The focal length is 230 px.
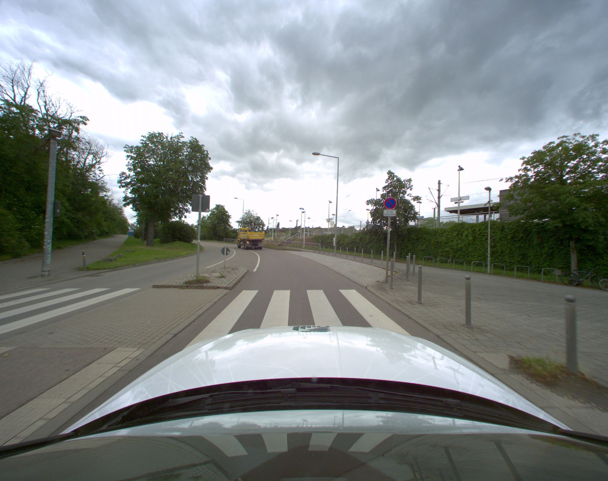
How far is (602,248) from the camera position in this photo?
1387 centimetres

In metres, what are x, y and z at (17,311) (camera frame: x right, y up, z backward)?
(-6.47, -1.58, -5.07)

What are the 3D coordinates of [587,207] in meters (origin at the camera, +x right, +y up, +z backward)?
(16.94, 1.90, -13.78)

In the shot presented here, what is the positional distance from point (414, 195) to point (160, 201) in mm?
26663

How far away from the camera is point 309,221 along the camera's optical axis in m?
75.7

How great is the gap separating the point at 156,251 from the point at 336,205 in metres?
17.5

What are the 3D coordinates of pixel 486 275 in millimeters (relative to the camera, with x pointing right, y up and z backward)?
(10774, -2170, -13745)

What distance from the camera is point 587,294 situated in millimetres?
8894

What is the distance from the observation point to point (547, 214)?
13888 millimetres

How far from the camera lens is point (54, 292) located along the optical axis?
22.3ft

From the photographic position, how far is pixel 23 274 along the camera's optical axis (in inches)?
362

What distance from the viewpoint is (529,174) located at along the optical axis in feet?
46.6

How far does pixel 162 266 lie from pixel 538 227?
83.4 feet

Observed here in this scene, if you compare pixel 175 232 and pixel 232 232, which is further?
pixel 232 232

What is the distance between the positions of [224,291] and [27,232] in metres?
20.9

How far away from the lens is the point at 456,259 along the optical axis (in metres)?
20.8

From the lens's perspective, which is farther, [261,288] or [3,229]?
[3,229]

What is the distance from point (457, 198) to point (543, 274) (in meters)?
9.07

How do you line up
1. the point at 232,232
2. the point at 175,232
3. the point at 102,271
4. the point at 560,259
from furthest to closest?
the point at 232,232
the point at 175,232
the point at 560,259
the point at 102,271

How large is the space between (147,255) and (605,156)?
30.5m

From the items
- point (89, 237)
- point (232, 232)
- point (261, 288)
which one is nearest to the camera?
point (261, 288)

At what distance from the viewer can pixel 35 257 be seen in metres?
14.4

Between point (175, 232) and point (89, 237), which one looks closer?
point (175, 232)
